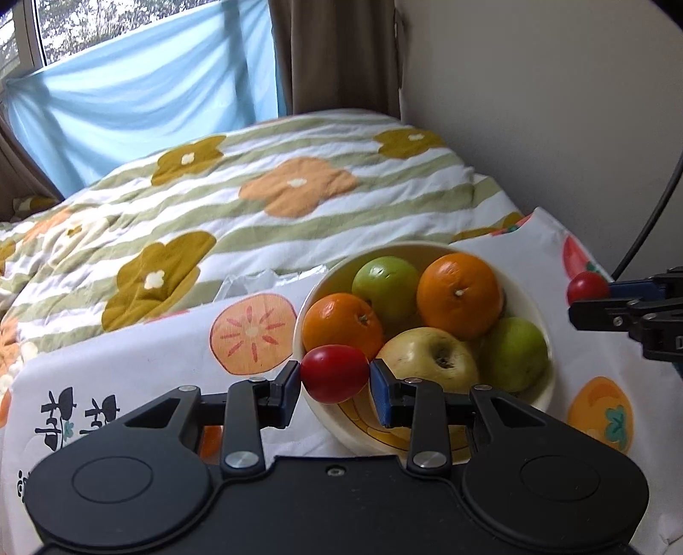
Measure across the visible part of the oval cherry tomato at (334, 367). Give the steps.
True size ≈ 2.8 cm
Edges: (334, 345), (334, 403)
Size in the image = 403 - 345 = 58 px
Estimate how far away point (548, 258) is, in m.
0.304
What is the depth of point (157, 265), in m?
0.613
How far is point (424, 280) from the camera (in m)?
0.213
